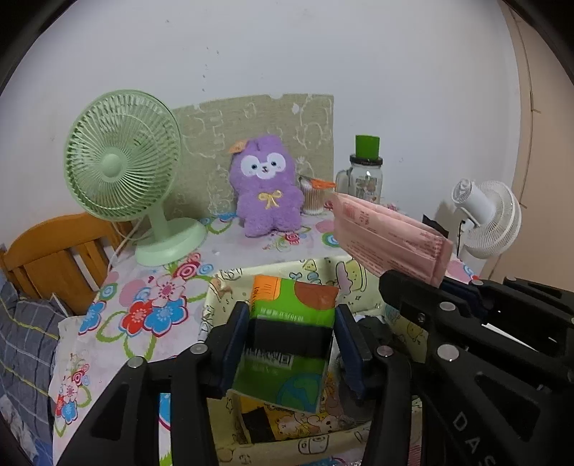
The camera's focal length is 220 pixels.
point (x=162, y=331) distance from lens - 247 millimetres.
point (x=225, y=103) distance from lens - 398 millimetres.
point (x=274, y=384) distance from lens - 88 millimetres.
